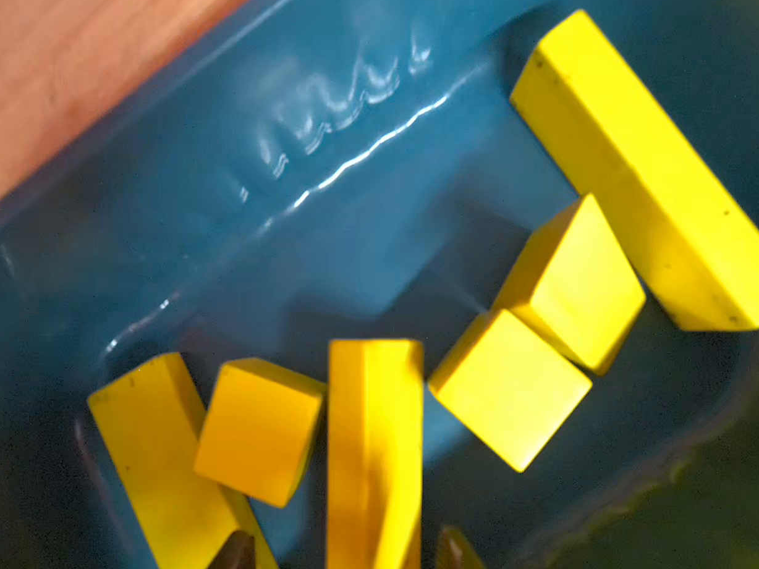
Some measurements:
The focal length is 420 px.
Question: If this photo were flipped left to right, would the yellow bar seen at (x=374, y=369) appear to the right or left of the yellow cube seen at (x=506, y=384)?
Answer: right

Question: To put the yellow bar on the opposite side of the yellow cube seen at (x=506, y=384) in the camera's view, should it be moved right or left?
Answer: right

